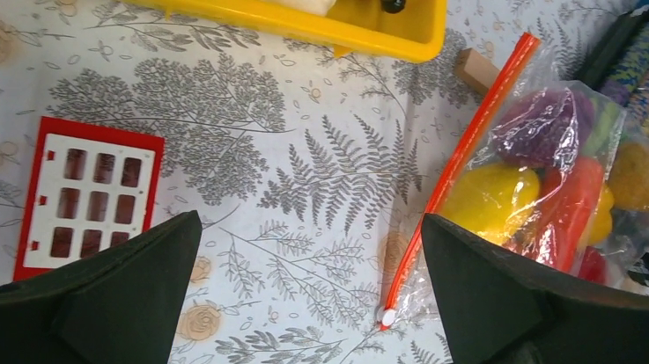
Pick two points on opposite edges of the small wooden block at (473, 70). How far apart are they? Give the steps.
Physical size ~ 3.0 cm
Opposite edges: (465, 82), (484, 57)
Size in the image = sqrt((484 - 465)**2 + (82 - 57)**2) = 31 px
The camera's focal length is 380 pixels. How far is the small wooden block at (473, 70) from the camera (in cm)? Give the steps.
Depth = focal length * physical size / size in the image = 380 * 3.0 / 31 = 36.8 cm
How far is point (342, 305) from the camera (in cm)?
32.4
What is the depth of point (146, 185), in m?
0.22
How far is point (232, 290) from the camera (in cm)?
28.2
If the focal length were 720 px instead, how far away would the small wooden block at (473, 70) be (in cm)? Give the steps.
Depth = focal length * physical size / size in the image = 720 * 3.0 / 31 = 69.7 cm
